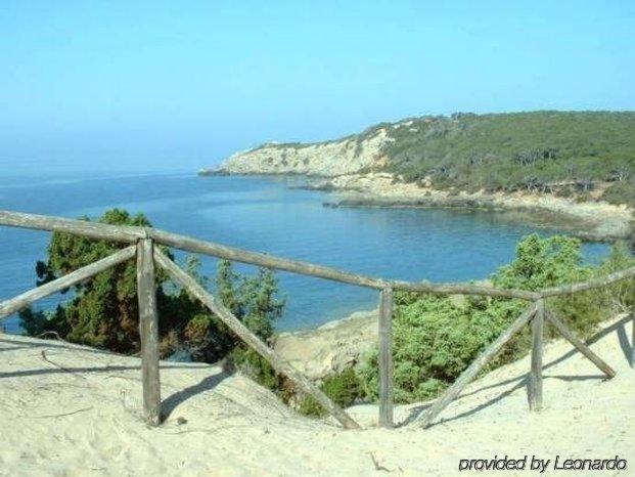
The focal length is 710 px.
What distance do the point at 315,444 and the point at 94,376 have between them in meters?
1.68

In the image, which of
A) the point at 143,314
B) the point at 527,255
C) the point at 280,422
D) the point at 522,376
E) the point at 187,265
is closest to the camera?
the point at 143,314

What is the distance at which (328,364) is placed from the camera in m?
26.7

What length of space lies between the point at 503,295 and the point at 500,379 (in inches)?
132

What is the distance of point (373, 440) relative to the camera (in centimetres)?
516

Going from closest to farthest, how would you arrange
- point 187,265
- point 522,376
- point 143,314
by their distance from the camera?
point 143,314 < point 522,376 < point 187,265

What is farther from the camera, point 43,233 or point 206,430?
point 43,233

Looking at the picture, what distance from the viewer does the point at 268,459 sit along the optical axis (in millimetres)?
4559

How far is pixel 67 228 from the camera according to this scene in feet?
14.2

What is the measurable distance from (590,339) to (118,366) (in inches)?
244

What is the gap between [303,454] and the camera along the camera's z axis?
4.73 meters

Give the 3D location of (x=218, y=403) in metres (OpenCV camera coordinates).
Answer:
(-0.75, 1.25, 5.34)

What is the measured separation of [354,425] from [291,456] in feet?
2.82

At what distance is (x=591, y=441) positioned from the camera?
214 inches

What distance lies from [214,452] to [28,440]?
1111 millimetres

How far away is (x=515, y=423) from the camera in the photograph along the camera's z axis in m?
6.10

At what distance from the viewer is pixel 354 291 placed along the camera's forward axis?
4406 cm

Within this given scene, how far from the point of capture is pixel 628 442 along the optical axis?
5.27 meters

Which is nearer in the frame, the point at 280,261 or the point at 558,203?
the point at 280,261

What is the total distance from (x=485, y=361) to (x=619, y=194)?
74.3 meters

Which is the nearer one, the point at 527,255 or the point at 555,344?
the point at 555,344

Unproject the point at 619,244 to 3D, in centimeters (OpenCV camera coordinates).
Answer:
(772, 14, 1805)

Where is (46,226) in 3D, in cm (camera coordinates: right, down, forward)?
(-168, -7, 437)
